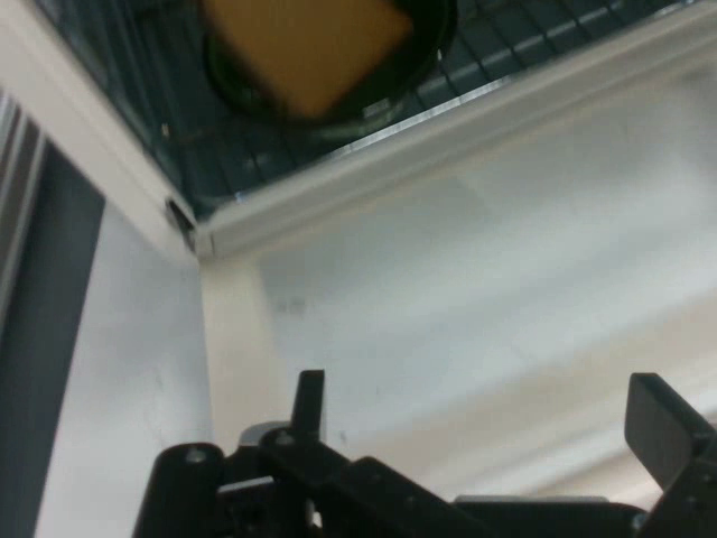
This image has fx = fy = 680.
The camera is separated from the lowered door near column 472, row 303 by 426 mm.
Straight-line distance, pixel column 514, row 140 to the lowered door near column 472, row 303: 127 mm.
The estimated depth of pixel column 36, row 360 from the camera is 472 mm.
